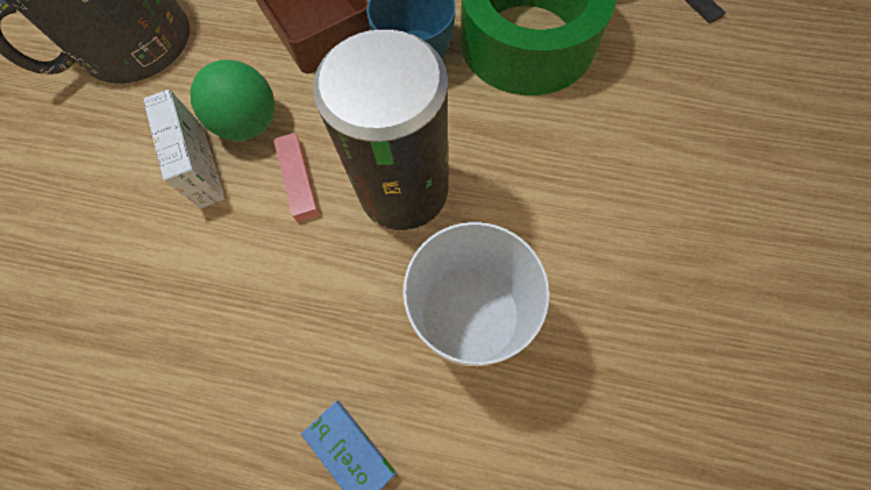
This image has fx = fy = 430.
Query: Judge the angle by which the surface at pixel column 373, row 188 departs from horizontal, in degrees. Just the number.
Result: 90
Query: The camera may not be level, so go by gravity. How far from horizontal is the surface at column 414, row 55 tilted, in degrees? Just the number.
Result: 0
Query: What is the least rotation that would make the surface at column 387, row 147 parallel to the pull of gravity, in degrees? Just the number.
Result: 0
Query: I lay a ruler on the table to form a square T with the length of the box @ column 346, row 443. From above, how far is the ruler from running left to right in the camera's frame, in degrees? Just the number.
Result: 38
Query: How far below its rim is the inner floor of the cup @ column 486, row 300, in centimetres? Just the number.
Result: 6.7
